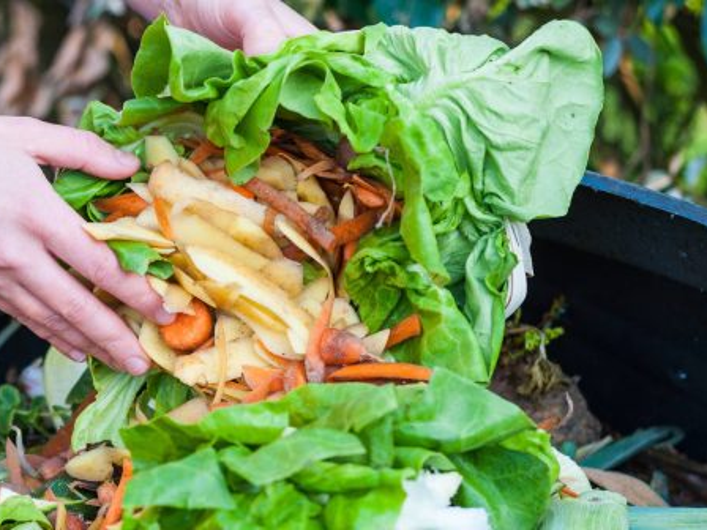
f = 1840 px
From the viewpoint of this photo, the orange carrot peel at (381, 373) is 1.22 m away.
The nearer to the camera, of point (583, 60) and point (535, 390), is point (583, 60).
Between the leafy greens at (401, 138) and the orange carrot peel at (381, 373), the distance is 0.16 m.
